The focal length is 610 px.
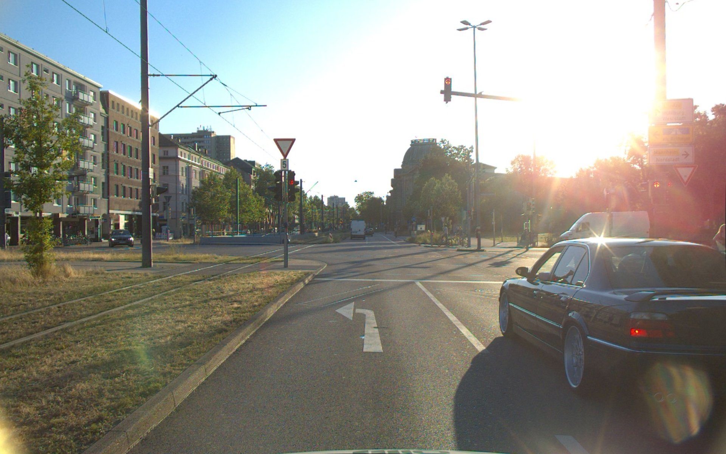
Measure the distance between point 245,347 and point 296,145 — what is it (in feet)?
61.4

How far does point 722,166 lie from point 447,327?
59458mm

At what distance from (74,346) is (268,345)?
7.69 ft

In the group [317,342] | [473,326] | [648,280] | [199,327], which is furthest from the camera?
[473,326]

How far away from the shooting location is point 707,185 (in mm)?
56716

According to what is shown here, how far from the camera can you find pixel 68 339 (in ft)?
26.9

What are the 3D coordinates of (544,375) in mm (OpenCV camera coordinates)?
(1817, 1504, 6323)

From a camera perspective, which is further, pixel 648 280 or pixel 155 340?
pixel 155 340

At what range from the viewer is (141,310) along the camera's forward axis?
11055 mm

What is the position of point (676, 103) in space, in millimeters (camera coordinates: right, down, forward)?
(11179, -4145, 22206)

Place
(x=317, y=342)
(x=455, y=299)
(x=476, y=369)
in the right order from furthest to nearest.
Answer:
(x=455, y=299) → (x=317, y=342) → (x=476, y=369)

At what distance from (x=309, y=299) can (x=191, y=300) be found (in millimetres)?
2381

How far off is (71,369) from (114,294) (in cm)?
880

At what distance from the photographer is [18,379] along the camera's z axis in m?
5.86

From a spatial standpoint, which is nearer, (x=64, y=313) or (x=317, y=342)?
(x=317, y=342)

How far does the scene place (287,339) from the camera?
8.08 metres

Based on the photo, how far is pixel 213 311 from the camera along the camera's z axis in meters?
10.5

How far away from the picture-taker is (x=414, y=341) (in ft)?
26.9

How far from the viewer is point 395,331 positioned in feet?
29.7

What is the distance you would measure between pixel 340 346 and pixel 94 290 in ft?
31.8

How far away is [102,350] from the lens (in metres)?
7.14

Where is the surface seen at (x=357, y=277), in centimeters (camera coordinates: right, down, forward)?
(-35, 158, 1862)

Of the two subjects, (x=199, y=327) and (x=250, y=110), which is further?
(x=250, y=110)
